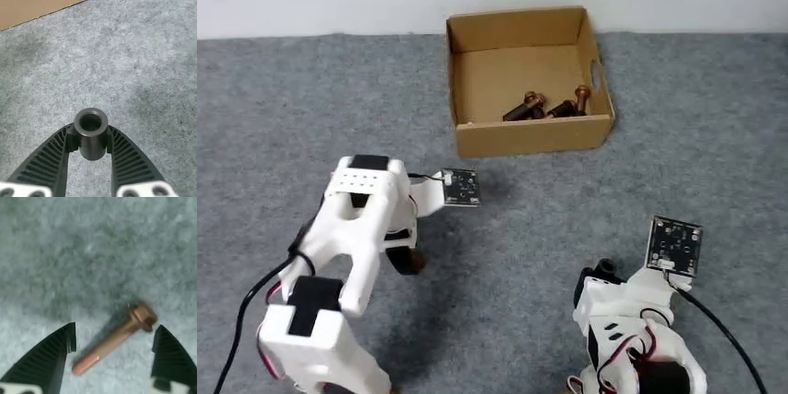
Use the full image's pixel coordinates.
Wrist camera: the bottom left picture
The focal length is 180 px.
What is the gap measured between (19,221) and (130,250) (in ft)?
0.229

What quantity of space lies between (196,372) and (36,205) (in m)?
0.120

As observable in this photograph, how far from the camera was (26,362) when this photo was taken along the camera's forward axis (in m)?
0.087

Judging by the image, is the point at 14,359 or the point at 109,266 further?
the point at 14,359

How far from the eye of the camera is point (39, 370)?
0.277 feet

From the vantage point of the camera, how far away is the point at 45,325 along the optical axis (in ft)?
0.448

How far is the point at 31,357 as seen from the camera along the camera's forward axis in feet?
0.300

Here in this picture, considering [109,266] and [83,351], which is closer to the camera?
[109,266]

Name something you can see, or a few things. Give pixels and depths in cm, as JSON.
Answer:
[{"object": "copper bolt", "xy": [114, 340], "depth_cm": 13.2}]

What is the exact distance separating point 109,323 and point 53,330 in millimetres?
42

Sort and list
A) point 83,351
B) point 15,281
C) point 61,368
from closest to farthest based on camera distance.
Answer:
point 61,368 → point 15,281 → point 83,351

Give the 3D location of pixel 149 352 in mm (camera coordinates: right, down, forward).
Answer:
(39, 43, 144)

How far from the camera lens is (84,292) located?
0.415 ft

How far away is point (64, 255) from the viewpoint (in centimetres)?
11.8

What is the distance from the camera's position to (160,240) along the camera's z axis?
0.114 meters

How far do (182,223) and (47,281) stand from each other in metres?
0.090

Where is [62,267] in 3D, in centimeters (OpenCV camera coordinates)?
(-2.4, -1.8, 12.0)

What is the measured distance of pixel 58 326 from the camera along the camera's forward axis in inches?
5.38
